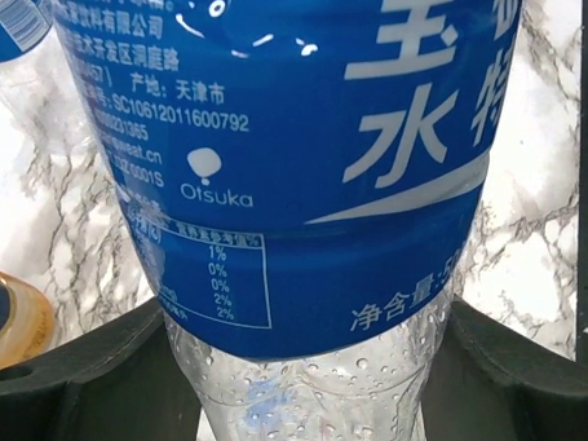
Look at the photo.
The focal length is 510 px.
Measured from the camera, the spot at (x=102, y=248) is 34.8 cm away.
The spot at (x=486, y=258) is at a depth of 32.1 cm.
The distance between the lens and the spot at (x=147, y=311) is 11.1 cm.
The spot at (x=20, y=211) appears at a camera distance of 36.5 cm.
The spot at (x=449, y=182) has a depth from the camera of 6.4 cm.
